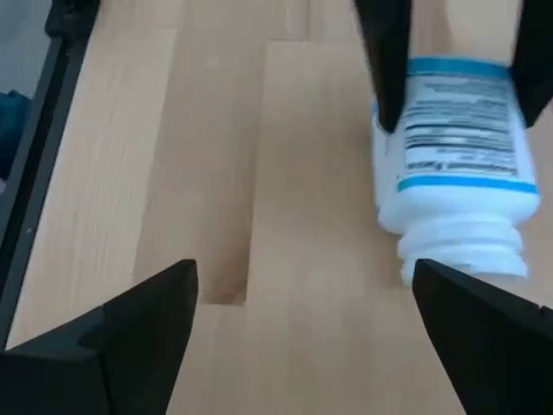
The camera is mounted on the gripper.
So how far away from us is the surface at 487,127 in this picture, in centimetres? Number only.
13.1

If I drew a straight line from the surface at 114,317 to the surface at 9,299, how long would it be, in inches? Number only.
4.4

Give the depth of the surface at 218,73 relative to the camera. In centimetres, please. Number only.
18.0

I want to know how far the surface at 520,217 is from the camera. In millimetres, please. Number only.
126

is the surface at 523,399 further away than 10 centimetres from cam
no

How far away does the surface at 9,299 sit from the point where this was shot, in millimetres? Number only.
147

